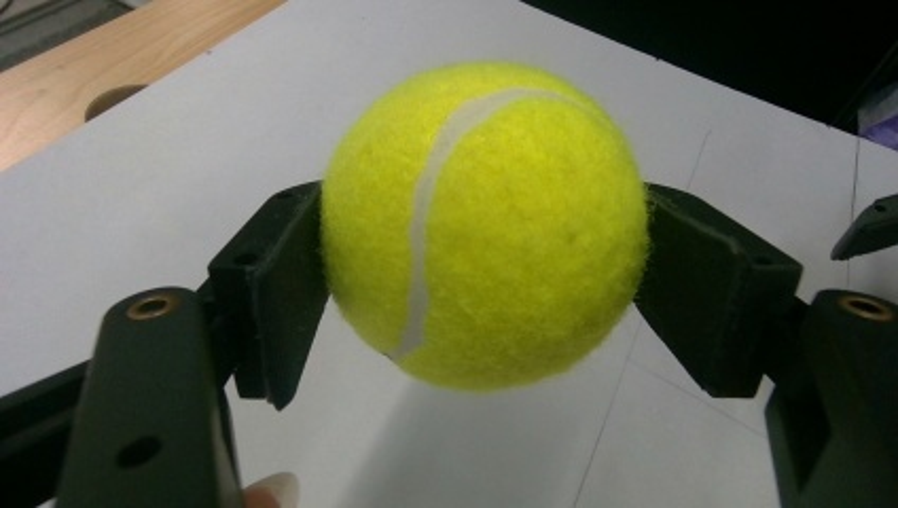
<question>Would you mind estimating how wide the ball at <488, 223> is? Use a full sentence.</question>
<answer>The true width of the ball at <488, 223> is 0.064 meters.</answer>
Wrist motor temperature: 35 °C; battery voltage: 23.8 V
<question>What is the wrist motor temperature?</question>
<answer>The wrist motor temperature is 35 °C.</answer>
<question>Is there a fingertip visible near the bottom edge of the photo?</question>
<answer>Yes, a fingertip is visible near the bottom edge, toward the left.</answer>
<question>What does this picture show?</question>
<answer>A black gripper is holding a yellow-green tennis ball above a white surface, with some light wood visible at the upper left.</answer>
